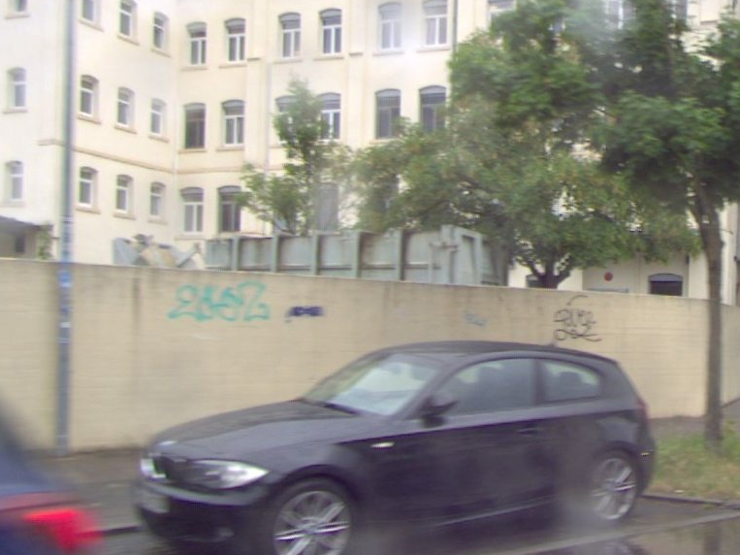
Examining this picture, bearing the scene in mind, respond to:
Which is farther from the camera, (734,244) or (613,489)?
(734,244)

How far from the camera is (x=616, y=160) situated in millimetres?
9774

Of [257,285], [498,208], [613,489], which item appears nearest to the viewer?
[613,489]

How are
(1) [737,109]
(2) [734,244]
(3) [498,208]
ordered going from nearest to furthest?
1. (1) [737,109]
2. (3) [498,208]
3. (2) [734,244]

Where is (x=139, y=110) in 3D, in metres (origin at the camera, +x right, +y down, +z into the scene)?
(-9.95, -7.05, 45.14)

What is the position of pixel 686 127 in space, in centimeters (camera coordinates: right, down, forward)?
(302, -140, 889)

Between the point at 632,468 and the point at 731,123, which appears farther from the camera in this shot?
the point at 731,123

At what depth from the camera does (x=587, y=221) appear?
16462 mm

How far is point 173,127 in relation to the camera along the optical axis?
46666mm

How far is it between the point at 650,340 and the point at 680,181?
5059mm

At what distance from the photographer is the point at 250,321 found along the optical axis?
11343 mm

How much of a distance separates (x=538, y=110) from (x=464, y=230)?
15.7 ft

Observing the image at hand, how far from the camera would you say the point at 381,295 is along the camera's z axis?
12.2m

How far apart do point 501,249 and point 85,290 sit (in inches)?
316

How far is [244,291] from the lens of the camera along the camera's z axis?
37.2ft

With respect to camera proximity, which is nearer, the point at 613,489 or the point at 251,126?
the point at 613,489

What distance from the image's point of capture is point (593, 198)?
1548 cm

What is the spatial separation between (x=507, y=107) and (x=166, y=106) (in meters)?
37.7

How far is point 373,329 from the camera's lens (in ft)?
39.9

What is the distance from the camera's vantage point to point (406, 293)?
1237 cm

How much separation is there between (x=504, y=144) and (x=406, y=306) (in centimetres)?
560

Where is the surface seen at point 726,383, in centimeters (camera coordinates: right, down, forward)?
(708, 202, 1812)

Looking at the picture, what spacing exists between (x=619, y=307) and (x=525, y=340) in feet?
6.30
